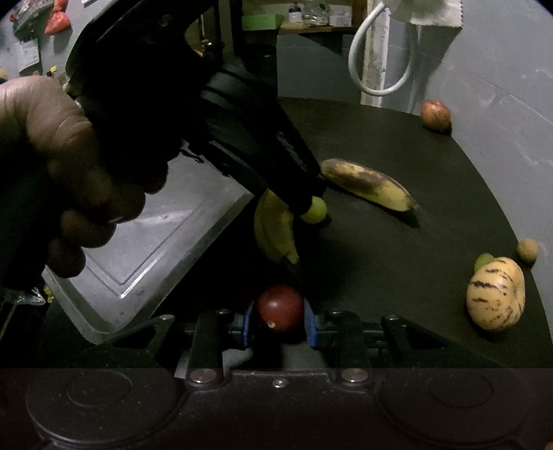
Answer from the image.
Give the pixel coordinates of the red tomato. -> 281,307
